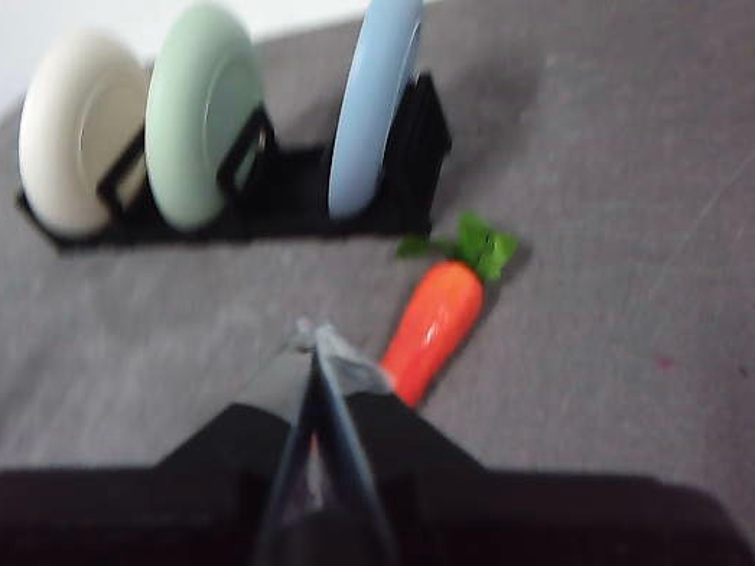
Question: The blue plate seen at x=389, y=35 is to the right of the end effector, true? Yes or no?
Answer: yes

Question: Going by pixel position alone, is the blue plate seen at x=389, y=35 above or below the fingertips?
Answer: In the picture, the blue plate seen at x=389, y=35 is above the fingertips.

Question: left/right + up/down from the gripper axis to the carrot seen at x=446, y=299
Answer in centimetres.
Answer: The gripper should go 8.3 centimetres right and 12.4 centimetres down.

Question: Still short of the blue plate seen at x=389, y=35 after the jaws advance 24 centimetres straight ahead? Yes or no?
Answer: yes

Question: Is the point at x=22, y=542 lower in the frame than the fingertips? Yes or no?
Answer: Yes.

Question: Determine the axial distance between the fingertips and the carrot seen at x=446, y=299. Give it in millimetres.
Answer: About 247 millimetres along the axis.

